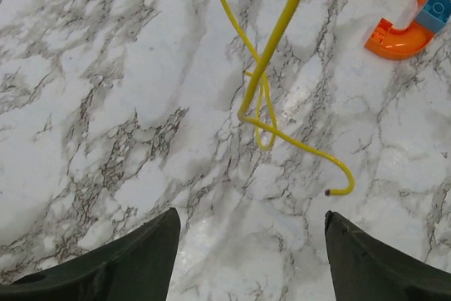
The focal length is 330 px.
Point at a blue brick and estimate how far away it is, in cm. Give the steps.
Pixel: (433, 17)
Opposite edges: (424, 5), (447, 19)
Size in pixels = √((447 - 424)² + (19 - 5)²) = 27 px
True size ≈ 3.0 cm
Distance from the camera = focal length · true size / size in pixels = 330 · 3.0 / 27 = 36.7 cm
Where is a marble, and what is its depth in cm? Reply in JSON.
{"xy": [122, 81], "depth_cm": 36.2}
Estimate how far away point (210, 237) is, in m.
0.349
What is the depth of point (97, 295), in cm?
7.9
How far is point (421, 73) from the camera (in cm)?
39.0
